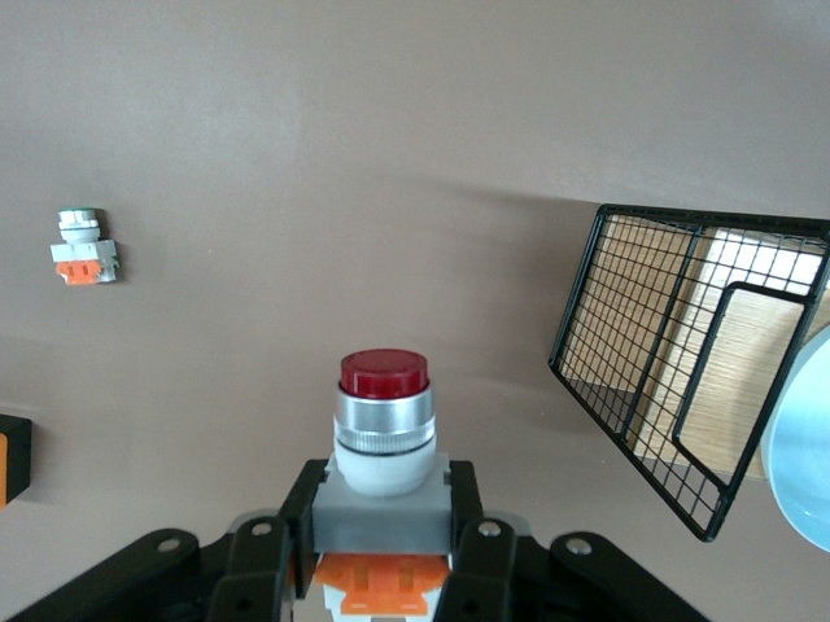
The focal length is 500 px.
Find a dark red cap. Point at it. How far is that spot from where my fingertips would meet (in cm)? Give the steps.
Where the fingertips would meet: pixel (387, 506), depth ≈ 16.4 cm
Dark red cap: pixel (372, 375), depth ≈ 12.6 cm
Forward = object depth - fingertip depth = 12.6 - 16.4 = -3.8 cm
Right of the fingertips ≈ -0.1 cm
Down from the fingertips ≈ -4.8 cm
Distance = √(forward² + right² + down²) = √((-3.8)² + (-0.1)² + (-4.8)²) = 6.1 cm
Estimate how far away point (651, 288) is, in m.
0.34
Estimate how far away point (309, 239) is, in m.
0.44
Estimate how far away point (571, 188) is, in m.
0.44
